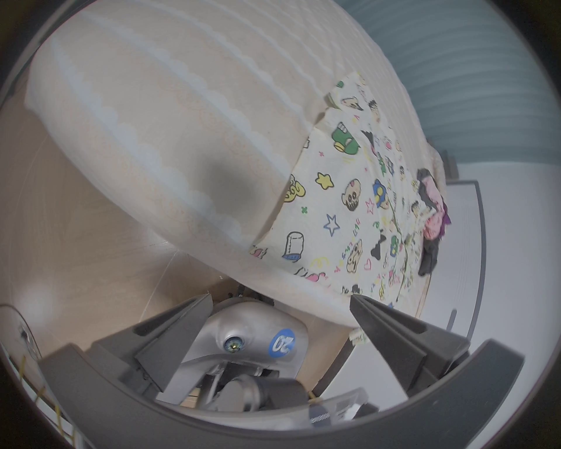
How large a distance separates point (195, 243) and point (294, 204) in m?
0.099

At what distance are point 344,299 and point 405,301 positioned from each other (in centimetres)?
53.6

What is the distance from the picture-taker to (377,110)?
0.282 m

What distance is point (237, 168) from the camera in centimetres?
12.3

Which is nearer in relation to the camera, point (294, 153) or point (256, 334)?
point (294, 153)

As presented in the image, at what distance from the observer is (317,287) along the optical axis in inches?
7.07

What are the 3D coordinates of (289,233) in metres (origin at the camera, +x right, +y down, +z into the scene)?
(0.008, 0.008, 0.136)

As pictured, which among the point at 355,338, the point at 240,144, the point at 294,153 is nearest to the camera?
the point at 240,144

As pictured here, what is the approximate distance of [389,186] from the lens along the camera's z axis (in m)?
0.284

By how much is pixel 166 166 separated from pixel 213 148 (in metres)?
0.041

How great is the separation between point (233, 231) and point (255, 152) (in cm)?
7.5

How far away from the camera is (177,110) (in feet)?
0.302

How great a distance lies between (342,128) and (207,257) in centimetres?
23.3

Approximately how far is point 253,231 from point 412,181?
1.805ft

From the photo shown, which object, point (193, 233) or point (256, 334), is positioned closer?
point (193, 233)

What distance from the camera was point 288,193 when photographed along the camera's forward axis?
0.445 ft

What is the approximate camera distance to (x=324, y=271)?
168 mm

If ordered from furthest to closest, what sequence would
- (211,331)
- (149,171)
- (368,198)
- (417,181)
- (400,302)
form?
(417,181), (400,302), (211,331), (368,198), (149,171)

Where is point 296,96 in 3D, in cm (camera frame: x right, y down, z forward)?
(2.0, -16.1, 15.6)

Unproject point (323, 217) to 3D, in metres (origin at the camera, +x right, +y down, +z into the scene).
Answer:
(0.046, -0.007, 0.154)

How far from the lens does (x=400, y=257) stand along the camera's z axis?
0.346m

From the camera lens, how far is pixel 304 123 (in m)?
0.160

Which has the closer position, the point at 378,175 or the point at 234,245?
the point at 234,245
